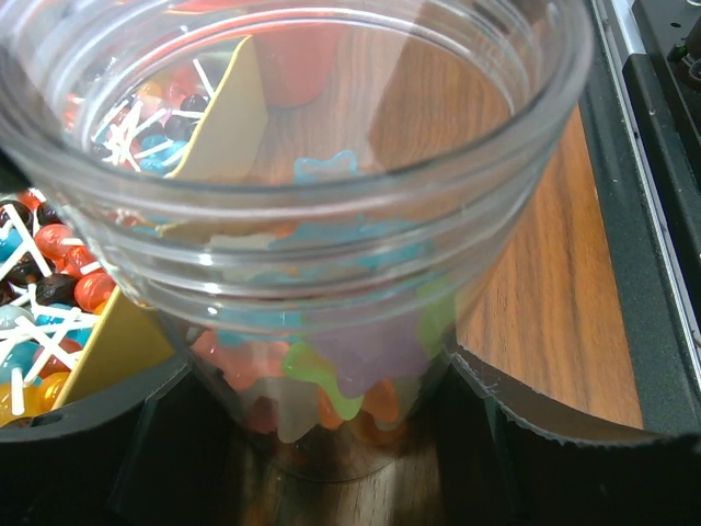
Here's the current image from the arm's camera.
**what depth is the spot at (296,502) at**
Approximately 12.5cm

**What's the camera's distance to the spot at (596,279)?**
Approximately 17.1cm

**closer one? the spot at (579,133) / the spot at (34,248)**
The spot at (34,248)

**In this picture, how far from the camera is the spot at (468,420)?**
Approximately 9.4cm

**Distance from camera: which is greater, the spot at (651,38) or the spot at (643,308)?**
The spot at (651,38)

